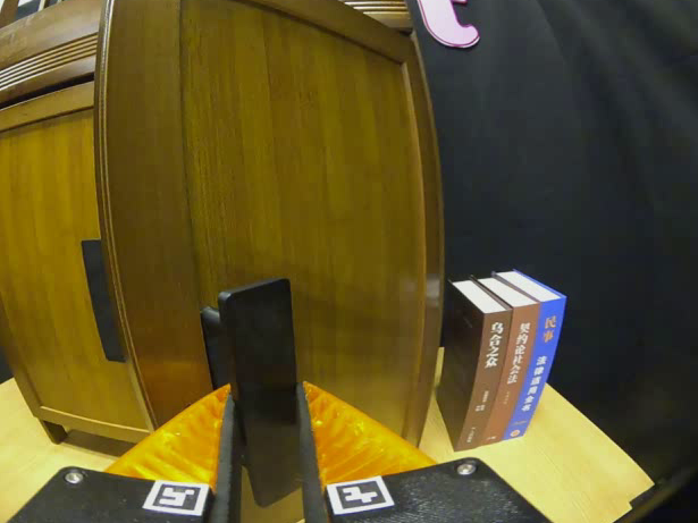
distance camera to the point at (473, 252)	93.5cm.
depth of the point at (235, 11)	16.3cm.
extra camera distance the point at (255, 33) compared to the point at (111, 173)	5.1cm.
the point at (221, 52) z distance from camera	16.3cm.
depth gap the point at (524, 184) vs the point at (181, 207)	73.9cm.
